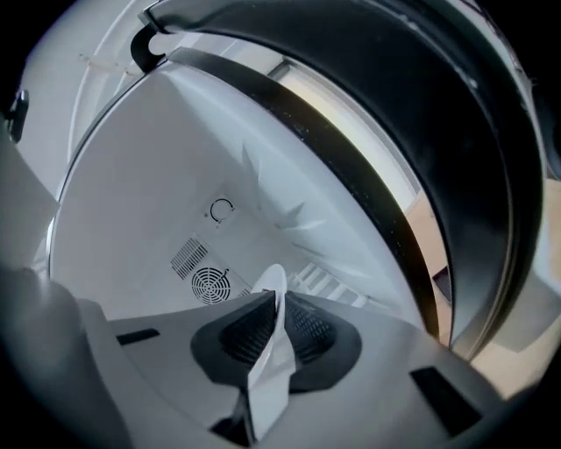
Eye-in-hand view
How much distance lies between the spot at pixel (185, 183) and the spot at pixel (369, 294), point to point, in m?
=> 0.246 m
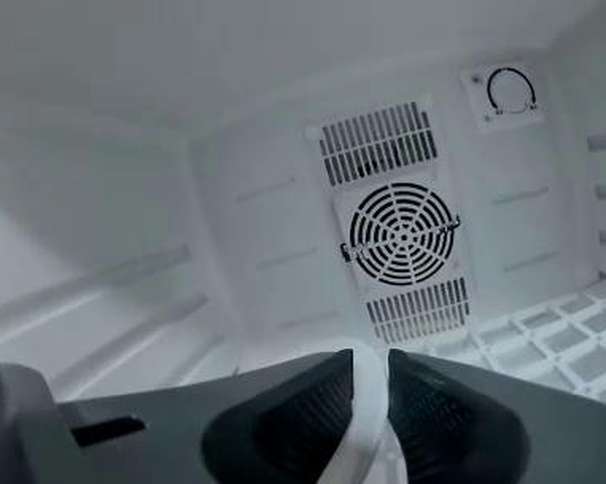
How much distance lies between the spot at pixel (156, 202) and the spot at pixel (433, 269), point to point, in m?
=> 0.226 m
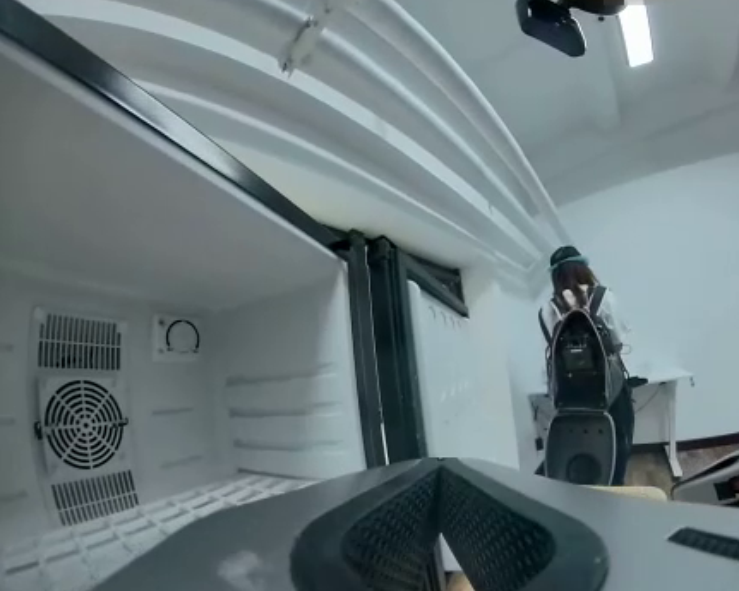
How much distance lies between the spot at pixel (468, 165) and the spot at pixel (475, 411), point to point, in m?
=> 1.136 m
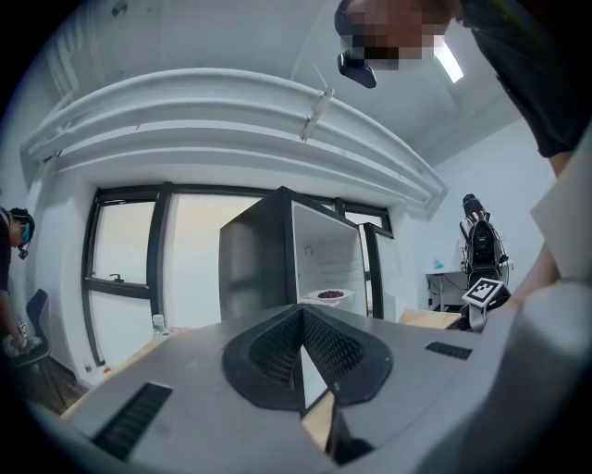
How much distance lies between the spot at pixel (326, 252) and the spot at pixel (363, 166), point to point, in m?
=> 1.193 m
